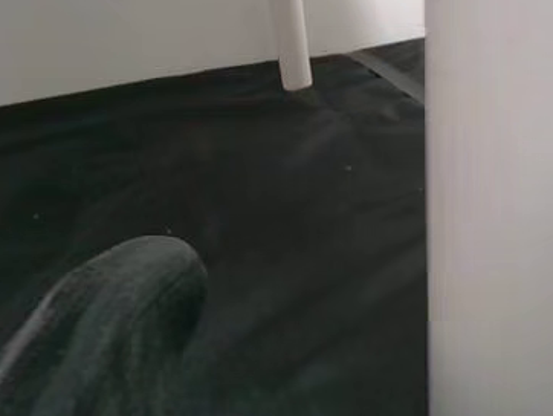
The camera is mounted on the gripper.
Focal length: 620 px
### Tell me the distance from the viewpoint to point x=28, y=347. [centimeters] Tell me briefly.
Its depth is about 6.7cm.

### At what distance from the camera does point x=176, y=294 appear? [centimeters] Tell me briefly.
Looks like 8.5cm.

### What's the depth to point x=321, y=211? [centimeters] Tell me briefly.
Around 30.5cm.

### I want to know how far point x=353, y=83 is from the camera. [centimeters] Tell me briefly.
I'd estimate 50.4cm.

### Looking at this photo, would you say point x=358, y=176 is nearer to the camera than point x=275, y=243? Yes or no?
No.

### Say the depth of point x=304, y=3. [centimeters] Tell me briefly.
Looks like 49.9cm.

